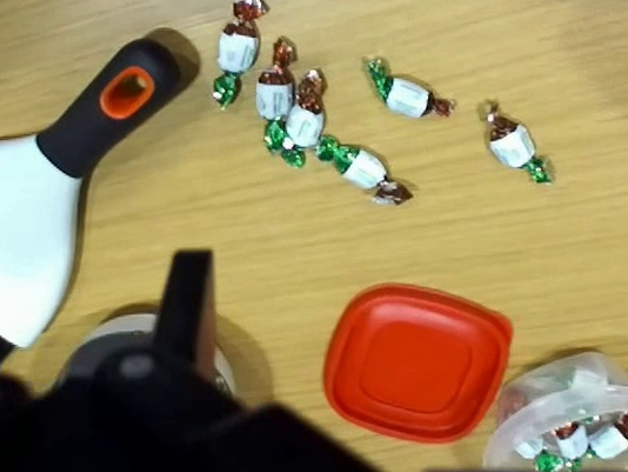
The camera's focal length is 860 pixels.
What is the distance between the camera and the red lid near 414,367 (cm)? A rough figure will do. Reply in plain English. Along the camera's viewing axis, the red lid near 414,367 is 57 centimetres out.
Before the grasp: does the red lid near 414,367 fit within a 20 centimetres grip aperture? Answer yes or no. yes
